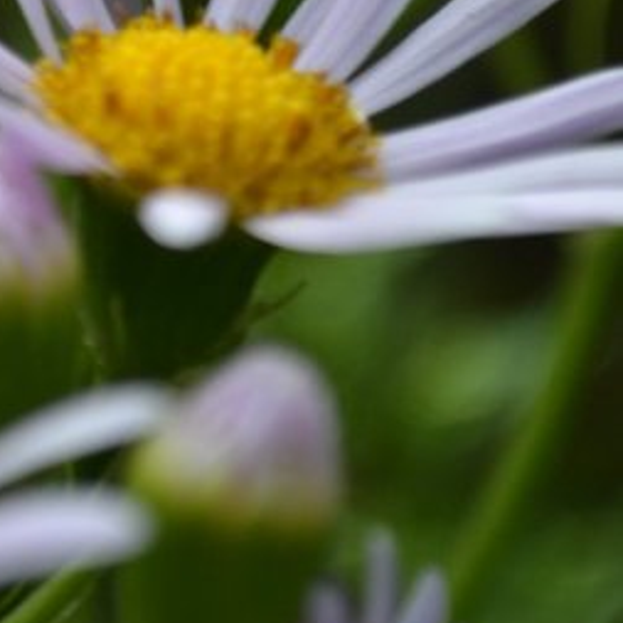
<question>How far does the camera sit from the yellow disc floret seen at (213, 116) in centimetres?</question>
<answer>12.5 centimeters</answer>
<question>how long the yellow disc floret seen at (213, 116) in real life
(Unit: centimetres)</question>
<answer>1.1 centimeters</answer>
